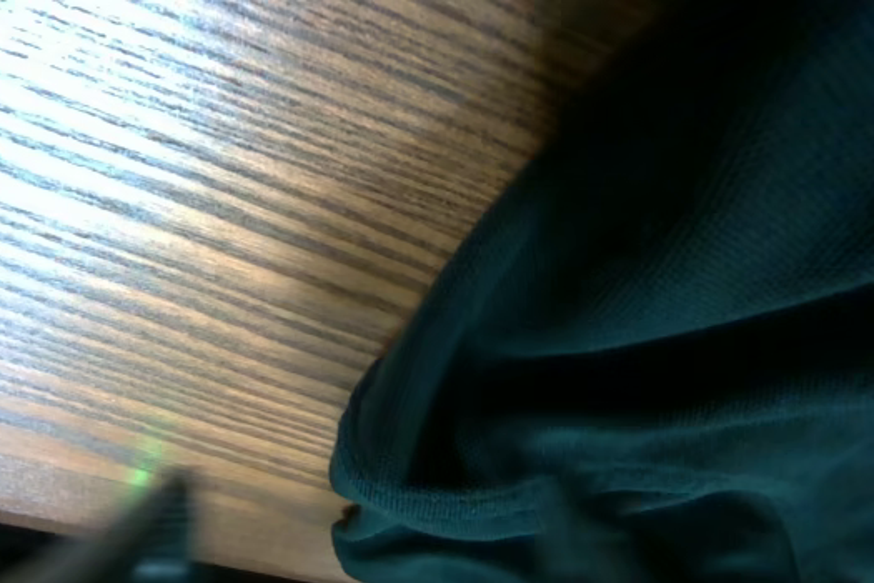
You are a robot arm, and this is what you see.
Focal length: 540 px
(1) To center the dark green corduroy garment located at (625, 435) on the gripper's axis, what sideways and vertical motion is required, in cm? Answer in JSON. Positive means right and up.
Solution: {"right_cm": 4.9, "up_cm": 0.4}
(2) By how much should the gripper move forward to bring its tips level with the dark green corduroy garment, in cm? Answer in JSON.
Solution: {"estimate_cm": 1.1}
